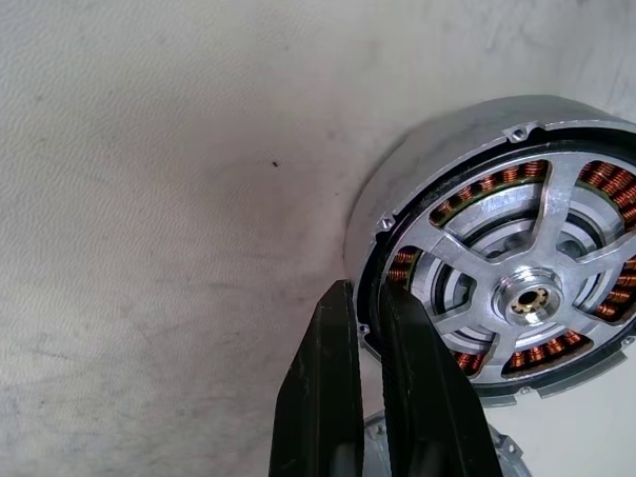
Judging by depth only, is the spot at (497, 76) nearer to the viewer than the spot at (150, 468)? Format: JSON
Answer:
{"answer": true}
What's the straight distance from the spot at (331, 330) over to the spot at (265, 225)? Report lengths in millimeters. A rough figure will do. Format: JSON
Answer:
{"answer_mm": 44}
For this image, is the camera closer to the spot at (53, 463) or not, when compared with the spot at (132, 112)? Format: JSON
Answer:
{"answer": false}
